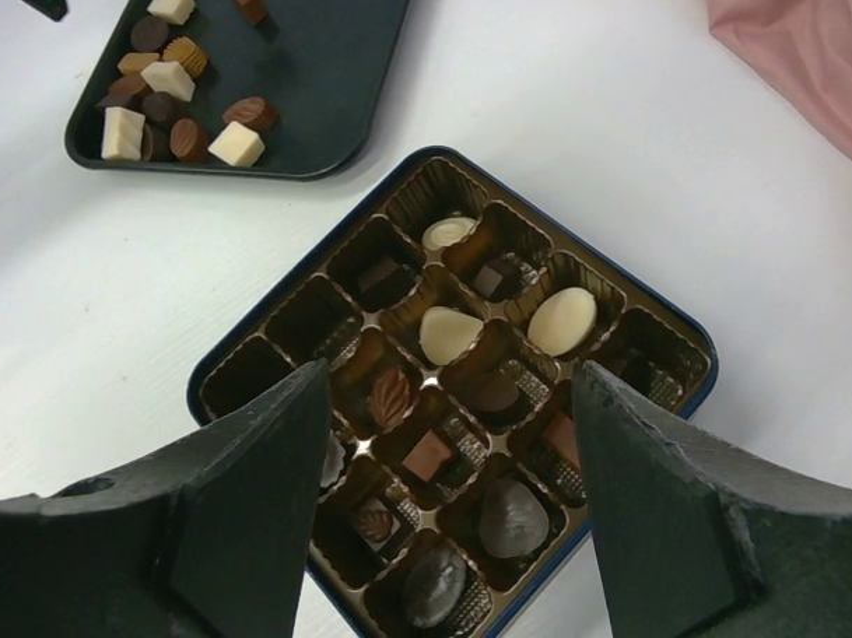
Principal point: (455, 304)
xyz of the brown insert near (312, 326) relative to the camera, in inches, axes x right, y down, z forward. (-3.0, 0.5, 12.5)
